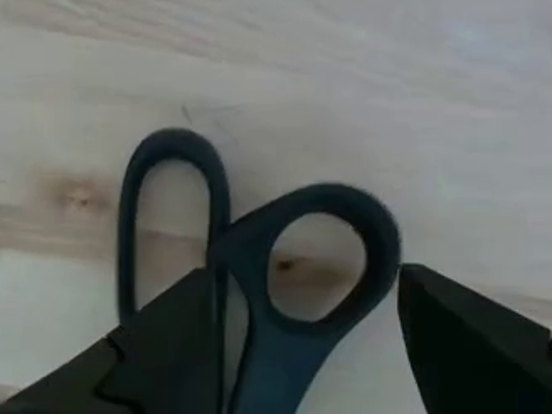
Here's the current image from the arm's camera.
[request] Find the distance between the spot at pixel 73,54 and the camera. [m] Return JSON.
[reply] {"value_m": 0.144}
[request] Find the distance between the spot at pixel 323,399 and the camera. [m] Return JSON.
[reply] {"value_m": 0.149}
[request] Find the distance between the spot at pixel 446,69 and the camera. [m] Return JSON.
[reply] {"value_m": 0.145}
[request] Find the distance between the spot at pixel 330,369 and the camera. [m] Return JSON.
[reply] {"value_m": 0.148}
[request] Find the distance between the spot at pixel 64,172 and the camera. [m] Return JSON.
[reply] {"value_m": 0.146}
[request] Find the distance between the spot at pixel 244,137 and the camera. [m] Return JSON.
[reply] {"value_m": 0.146}
